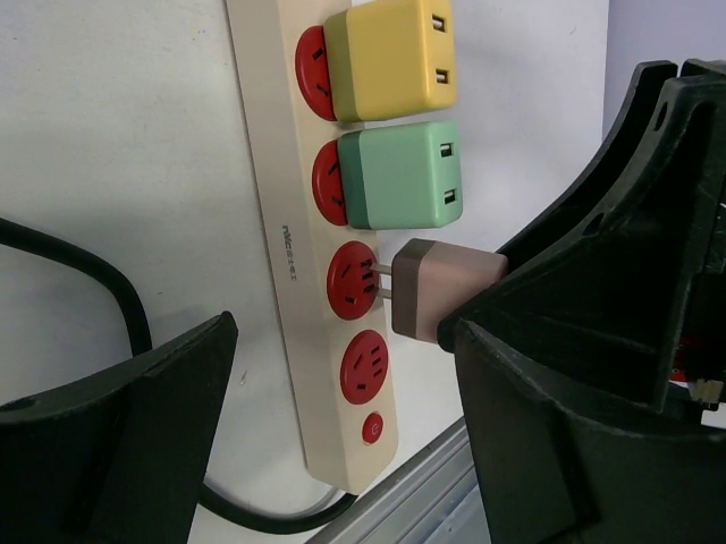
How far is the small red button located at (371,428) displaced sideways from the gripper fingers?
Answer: 1.1 centimetres right.
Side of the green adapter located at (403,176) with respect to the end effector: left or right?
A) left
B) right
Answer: B
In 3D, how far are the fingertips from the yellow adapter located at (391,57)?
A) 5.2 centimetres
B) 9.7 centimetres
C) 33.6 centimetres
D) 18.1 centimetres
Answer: B
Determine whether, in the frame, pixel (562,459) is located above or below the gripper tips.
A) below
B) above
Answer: A
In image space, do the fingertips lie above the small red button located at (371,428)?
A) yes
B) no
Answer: A
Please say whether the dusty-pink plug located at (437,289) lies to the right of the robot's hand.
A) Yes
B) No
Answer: A
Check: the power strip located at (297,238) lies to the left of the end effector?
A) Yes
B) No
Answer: A
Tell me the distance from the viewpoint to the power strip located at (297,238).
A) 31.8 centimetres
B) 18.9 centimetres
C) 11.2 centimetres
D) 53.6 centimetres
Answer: B
